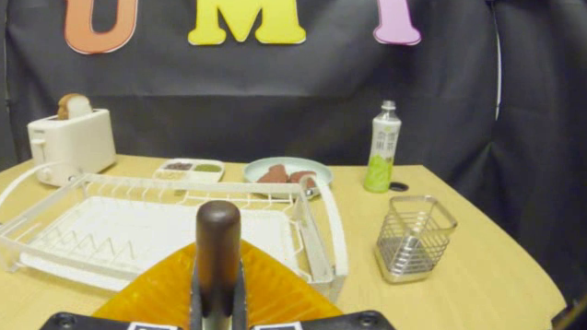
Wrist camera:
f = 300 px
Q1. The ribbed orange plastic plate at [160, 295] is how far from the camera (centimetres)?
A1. 9.4cm

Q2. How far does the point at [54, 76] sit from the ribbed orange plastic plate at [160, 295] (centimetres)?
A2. 99.7cm

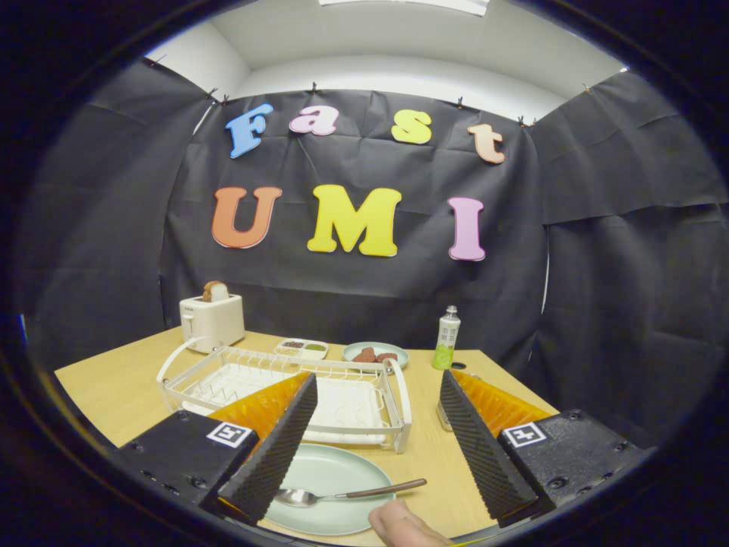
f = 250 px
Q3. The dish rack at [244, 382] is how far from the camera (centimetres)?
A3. 43.2cm

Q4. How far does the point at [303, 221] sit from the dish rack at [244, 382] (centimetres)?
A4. 69.2cm

